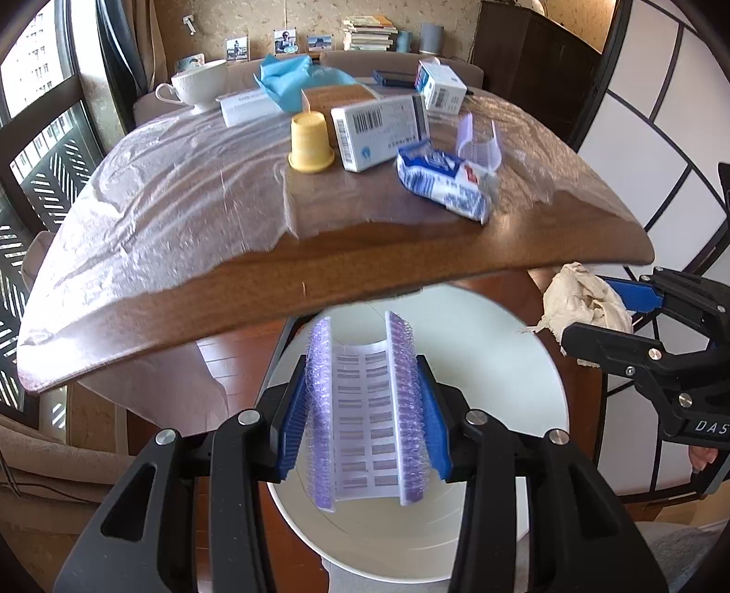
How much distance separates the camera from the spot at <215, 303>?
I'd estimate 5.3 in.
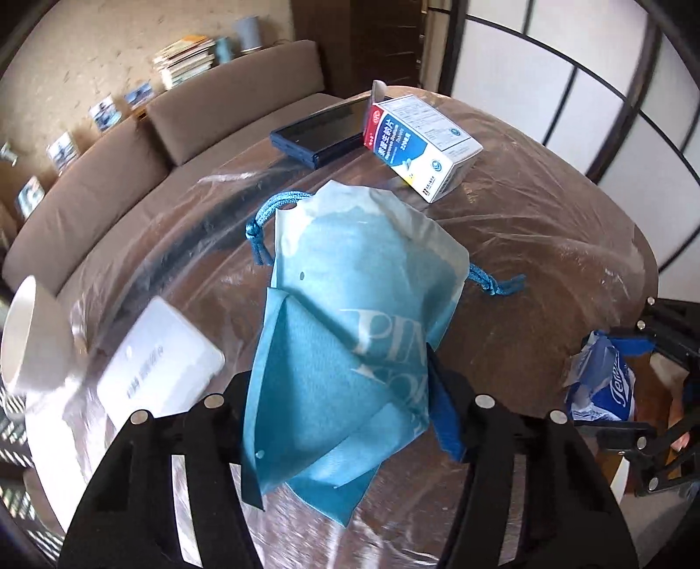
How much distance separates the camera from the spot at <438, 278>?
I'd estimate 3.8 in.
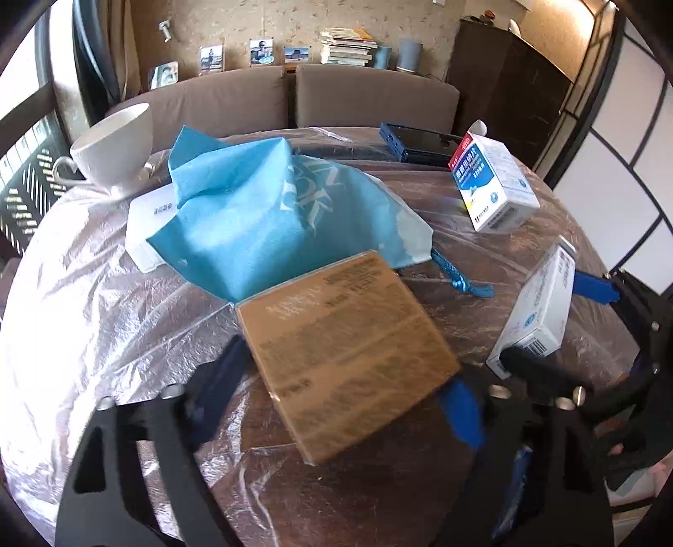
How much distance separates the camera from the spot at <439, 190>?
I'd estimate 7.9 in.
